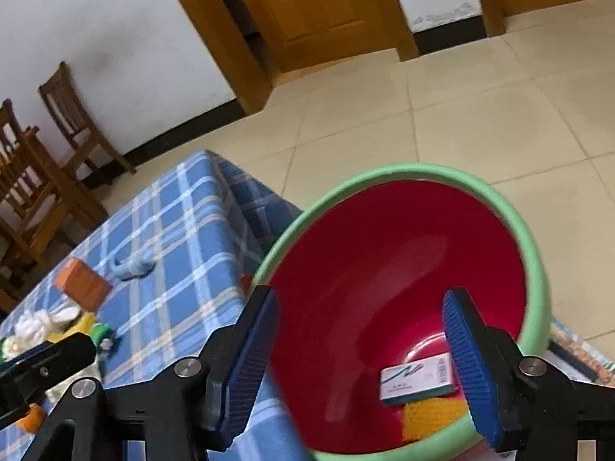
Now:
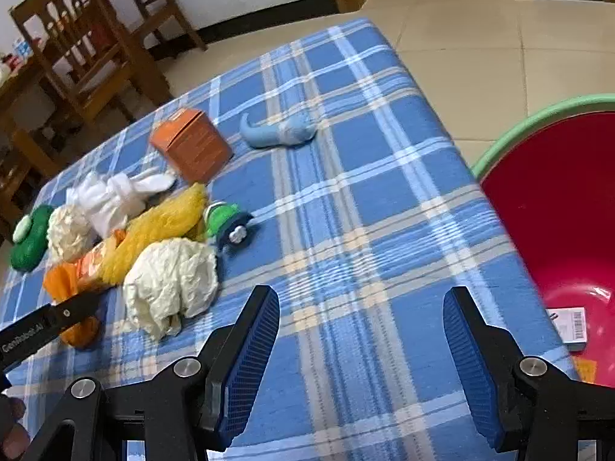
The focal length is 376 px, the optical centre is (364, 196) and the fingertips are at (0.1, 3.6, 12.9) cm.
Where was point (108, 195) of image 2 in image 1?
[36, 326]
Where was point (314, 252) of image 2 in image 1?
[145, 350]
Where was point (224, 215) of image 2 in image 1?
[98, 332]
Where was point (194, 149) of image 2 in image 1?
[82, 287]
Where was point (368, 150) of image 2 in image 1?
[181, 271]
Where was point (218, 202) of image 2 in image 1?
[98, 324]
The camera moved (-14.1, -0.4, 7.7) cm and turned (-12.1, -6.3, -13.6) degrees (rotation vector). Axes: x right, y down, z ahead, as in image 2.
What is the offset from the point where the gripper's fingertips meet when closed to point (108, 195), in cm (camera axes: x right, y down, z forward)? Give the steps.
In image 1: (36, 326)
Lens distortion: too large to triangulate
Estimated depth ≈ 26.0 cm
Right of the camera ≈ -21.3 cm
Down from the camera ≈ -0.1 cm
Offset = (right, down, depth) - fingertips = (-21.3, -0.1, 26.0) - (0.1, 3.6, 12.9) = (-21.4, -3.7, 13.1) cm
Is that point where the fingertips would close? no
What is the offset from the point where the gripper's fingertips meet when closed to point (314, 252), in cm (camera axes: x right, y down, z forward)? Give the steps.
In image 1: (145, 350)
Lens distortion: too large to triangulate
Estimated depth ≈ 21.3 cm
Right of the camera = (x - centre x) × depth / focal length = (314 - 364) × 21.3 / 376 = -2.8 cm
Down from the camera = (y - centre y) × depth / focal length = (252 - 196) × 21.3 / 376 = 3.2 cm
Offset = (right, down, depth) - fingertips = (-2.8, 3.2, 21.3) - (0.1, 3.6, 12.9) = (-2.9, -0.4, 8.4) cm
Is that point where the fingertips would close? no
